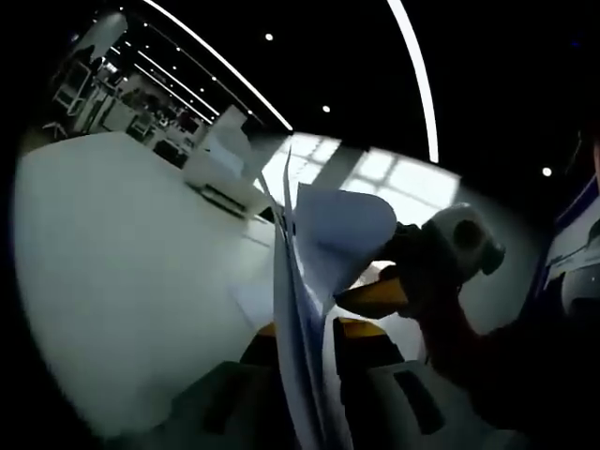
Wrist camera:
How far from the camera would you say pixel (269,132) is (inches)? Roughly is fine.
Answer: 211
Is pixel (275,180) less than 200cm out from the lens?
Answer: No
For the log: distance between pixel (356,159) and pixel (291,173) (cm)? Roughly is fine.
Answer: 145
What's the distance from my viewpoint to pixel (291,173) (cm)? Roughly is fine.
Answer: 411
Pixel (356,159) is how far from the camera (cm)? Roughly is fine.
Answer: 342
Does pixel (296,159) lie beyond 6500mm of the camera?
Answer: No
